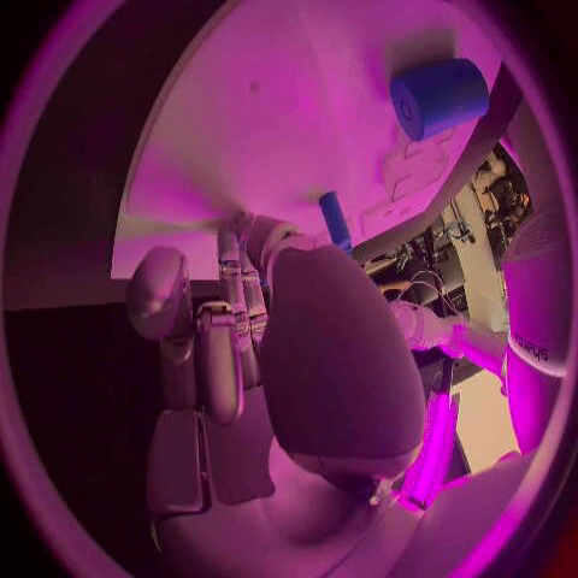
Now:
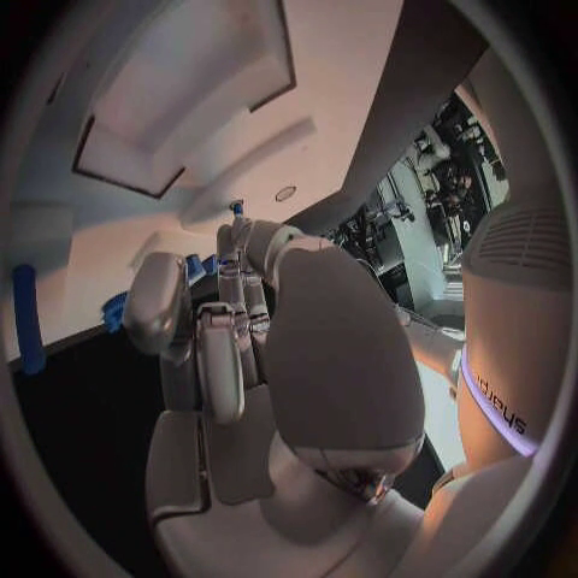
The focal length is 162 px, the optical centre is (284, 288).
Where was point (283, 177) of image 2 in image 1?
[408, 204]
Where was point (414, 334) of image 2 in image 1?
[473, 338]
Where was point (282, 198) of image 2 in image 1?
[400, 214]
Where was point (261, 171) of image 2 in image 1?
[405, 200]
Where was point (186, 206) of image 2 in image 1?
[371, 209]
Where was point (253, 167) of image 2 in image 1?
[404, 198]
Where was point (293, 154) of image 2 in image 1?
[416, 194]
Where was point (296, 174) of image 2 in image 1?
[412, 202]
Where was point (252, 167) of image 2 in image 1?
[404, 198]
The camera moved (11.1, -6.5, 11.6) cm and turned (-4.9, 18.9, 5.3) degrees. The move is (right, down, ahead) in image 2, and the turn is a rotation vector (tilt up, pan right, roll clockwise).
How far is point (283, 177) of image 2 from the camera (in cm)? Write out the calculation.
Match in image 1: (408, 204)
Lens distortion: too large to triangulate
Depth by eye ≈ 12.3 cm
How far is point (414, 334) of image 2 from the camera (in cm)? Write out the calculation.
Match in image 1: (473, 338)
Lens distortion: too large to triangulate
Depth by eye ≈ 40.3 cm
